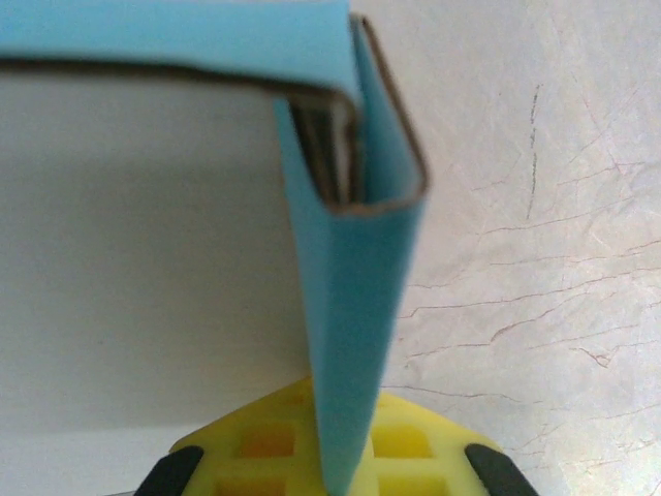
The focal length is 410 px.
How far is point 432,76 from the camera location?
12.9cm

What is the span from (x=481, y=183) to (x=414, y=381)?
74mm

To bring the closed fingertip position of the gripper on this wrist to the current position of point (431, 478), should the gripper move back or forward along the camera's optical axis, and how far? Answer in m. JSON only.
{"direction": "back", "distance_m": 0.035}

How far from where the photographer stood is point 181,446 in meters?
0.064

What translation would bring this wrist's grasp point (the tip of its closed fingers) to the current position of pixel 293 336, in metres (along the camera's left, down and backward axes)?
(0.012, -0.007, -0.040)

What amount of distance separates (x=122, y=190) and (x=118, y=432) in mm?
75

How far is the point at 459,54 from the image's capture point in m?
0.130

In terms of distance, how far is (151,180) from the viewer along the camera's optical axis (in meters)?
0.115

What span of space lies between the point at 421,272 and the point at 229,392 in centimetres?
7.5

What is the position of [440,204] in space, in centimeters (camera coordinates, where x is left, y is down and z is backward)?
(-3.9, -1.5, -13.7)

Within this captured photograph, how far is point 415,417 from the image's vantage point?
0.072 meters

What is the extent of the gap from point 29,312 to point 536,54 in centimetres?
17.8

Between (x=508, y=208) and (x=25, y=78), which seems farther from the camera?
(x=508, y=208)

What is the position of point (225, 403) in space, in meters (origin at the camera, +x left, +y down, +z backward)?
(0.033, 0.050, -0.132)

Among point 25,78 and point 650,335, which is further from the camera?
point 650,335

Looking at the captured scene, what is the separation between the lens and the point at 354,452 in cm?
6.0

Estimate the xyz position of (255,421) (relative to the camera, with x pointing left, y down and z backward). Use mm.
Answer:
(13, 31, -72)

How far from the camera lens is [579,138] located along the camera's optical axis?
14.5cm

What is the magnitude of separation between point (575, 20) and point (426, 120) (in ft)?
0.211

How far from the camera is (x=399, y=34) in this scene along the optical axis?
124 mm

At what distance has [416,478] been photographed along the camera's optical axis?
0.058 metres

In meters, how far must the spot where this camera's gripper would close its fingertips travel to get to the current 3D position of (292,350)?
0.042

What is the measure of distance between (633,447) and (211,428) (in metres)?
0.199

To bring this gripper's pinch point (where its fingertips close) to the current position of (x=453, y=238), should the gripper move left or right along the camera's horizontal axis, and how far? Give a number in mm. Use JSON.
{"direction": "right", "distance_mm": 43}

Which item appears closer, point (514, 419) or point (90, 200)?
point (90, 200)

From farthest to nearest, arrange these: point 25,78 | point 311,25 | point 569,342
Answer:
point 569,342
point 311,25
point 25,78

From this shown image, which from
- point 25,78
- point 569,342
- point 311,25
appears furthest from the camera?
point 569,342
